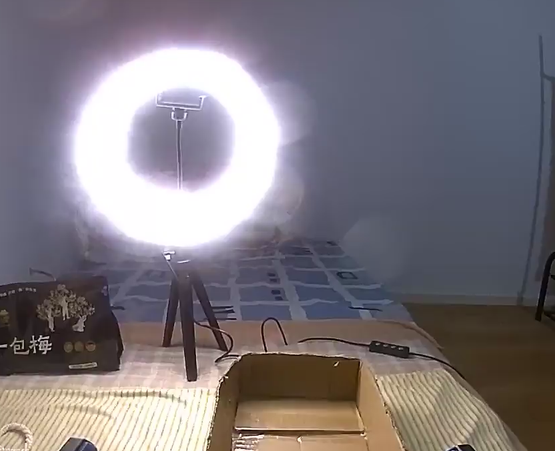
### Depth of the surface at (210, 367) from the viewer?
Approx. 2 ft

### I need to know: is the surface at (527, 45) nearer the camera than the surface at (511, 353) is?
Nope

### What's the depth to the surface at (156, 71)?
Approx. 2 ft

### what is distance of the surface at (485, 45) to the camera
Approx. 6 ft

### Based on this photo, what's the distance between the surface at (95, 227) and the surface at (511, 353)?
Approx. 5 ft

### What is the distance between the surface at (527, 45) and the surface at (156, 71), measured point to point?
Approx. 7 ft

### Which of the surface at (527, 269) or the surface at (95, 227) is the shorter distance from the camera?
The surface at (95, 227)

